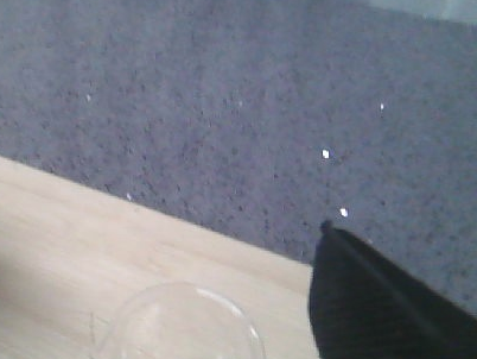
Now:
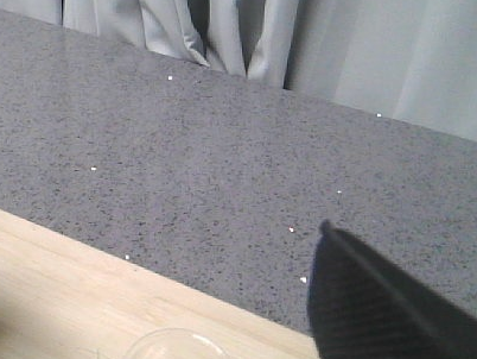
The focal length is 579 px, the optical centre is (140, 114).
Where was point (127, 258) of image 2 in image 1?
[128, 197]
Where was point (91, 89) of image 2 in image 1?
[87, 8]
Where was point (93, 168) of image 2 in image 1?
[88, 96]
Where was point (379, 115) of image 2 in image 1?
[425, 16]
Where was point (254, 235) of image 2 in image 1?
[281, 163]
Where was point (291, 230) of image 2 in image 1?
[325, 153]
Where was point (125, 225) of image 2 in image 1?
[126, 159]
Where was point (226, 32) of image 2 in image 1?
out of view
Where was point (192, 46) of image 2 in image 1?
out of view
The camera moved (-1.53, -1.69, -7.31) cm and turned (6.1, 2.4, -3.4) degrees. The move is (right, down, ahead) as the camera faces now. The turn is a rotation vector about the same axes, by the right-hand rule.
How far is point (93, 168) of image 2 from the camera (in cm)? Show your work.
Match in image 1: (88, 96)
Lens distortion: small
Without the rotation = (88, 96) rotated by (-6.1, -2.4, 3.4) degrees = (63, 154)
Parallax in x = 63 - 93 = -30 px
Pixels from centre = 63 - 140 = -77 px
Depth = (focal length * move right - pixels from centre * move ahead) / parallax = (579 * (-1.53) - (-77) * (-7.31)) / (-30) = (-885.87 - 562.87) / (-30) = -1448.74 / (-30) = 48.3 cm
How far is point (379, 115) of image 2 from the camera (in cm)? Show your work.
Match in image 1: (425, 16)
Lens distortion: small
Without the rotation = (425, 16) rotated by (-6.1, -2.4, 3.4) degrees = (396, 96)
Parallax in y = 96 - 115 = -19 px
Pixels from centre = 96 - 114 = -18 px
Depth = (focal length * move down - pixels from centre * move ahead) / parallax = (579 * (-1.69) - (-18) * (-7.31)) / (-19) = (-978.51 - 131.58) / (-19) = -1110.09 / (-19) = 58.4 cm
